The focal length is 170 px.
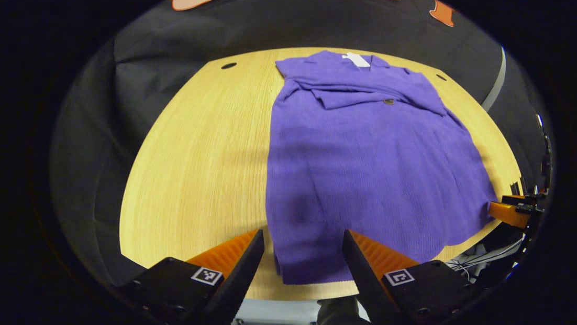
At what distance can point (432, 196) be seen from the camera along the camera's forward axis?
162 mm

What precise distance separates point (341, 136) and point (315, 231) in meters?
0.154

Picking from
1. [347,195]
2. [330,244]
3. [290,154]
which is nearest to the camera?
[330,244]

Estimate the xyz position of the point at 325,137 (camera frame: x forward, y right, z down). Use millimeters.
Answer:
(234, 53, -41)

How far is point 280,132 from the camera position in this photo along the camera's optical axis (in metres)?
0.244

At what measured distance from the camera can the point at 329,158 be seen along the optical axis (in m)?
0.213

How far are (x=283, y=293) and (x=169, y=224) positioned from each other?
176mm

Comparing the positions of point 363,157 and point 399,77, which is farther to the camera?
point 399,77

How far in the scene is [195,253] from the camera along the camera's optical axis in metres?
0.153

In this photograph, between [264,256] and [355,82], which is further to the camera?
[355,82]

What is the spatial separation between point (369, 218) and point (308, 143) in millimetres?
136

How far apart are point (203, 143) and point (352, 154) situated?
230mm

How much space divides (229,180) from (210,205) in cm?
4.5

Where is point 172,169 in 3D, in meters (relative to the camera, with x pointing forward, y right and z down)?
(0.226, -0.191, 0.010)

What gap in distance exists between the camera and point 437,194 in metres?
0.162

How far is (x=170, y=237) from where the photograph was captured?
164mm

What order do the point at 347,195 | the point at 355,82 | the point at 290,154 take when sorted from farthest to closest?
the point at 355,82 > the point at 290,154 > the point at 347,195

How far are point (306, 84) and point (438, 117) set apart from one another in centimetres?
31.0

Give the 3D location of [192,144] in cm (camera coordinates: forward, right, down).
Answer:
(25.3, -16.4, -3.7)

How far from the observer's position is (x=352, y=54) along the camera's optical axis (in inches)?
16.92

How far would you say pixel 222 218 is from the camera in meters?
0.179

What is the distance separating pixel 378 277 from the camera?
62mm

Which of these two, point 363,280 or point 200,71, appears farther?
point 200,71
